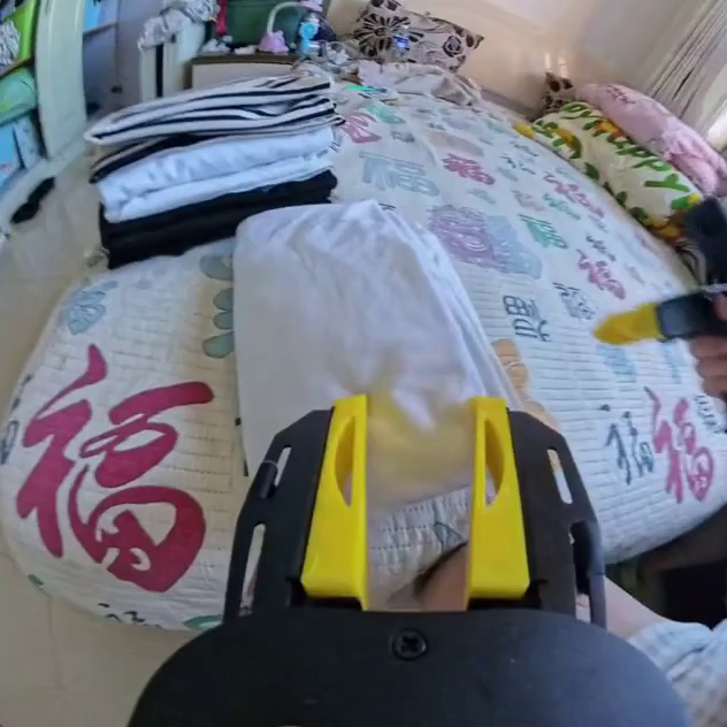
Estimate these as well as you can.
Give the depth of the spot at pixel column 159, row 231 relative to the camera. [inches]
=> I'd say 13.8 inches.
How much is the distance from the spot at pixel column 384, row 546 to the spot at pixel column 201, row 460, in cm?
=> About 17.4 centimeters apart.
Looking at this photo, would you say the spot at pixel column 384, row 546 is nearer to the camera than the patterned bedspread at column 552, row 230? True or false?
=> true
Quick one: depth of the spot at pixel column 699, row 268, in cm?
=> 88.5 centimeters.
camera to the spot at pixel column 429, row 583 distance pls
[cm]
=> Close to 24.9 centimeters.
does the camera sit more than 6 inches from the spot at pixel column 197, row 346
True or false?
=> true
